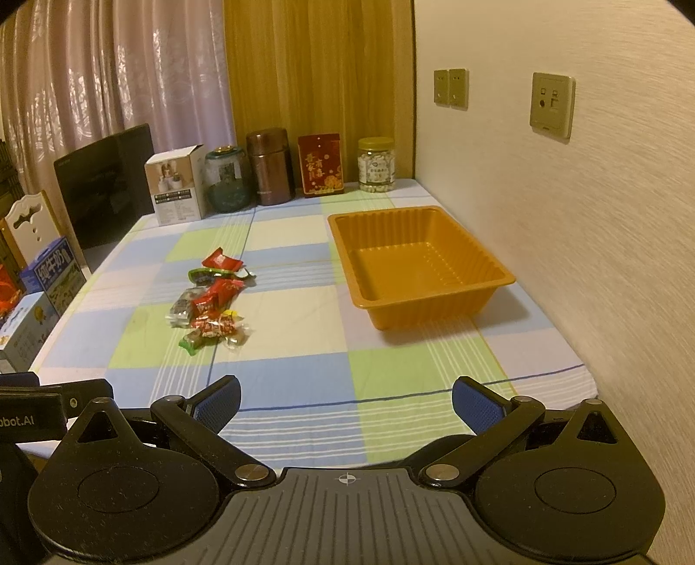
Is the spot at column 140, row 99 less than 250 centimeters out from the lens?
yep
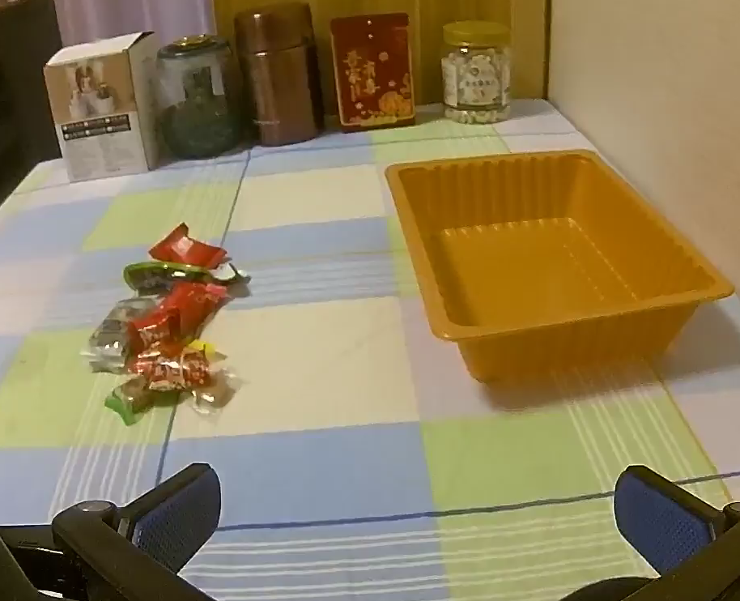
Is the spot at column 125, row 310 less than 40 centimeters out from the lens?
nope
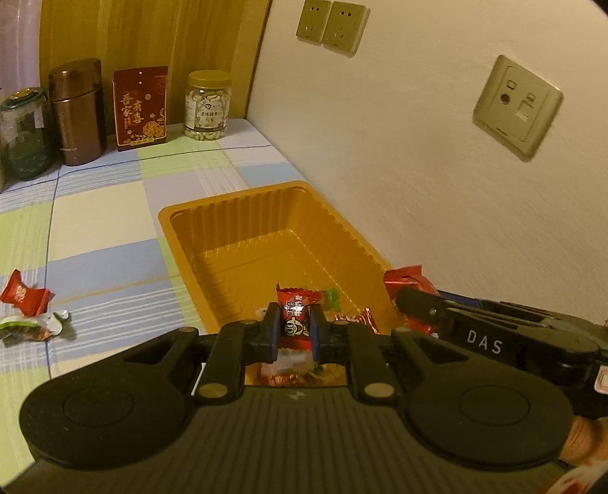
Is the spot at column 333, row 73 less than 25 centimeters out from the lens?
nope
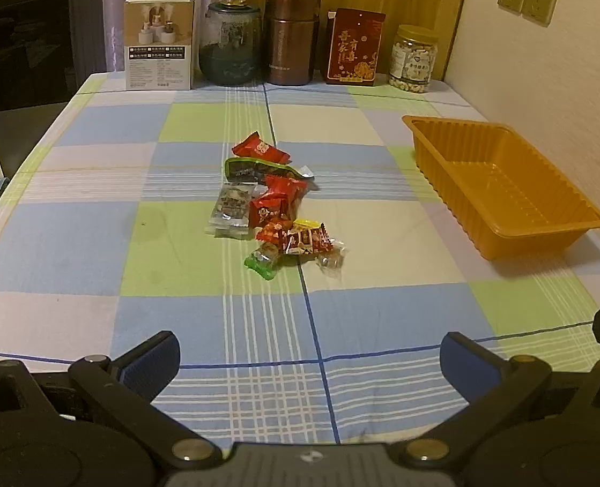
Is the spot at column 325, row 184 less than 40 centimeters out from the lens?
nope
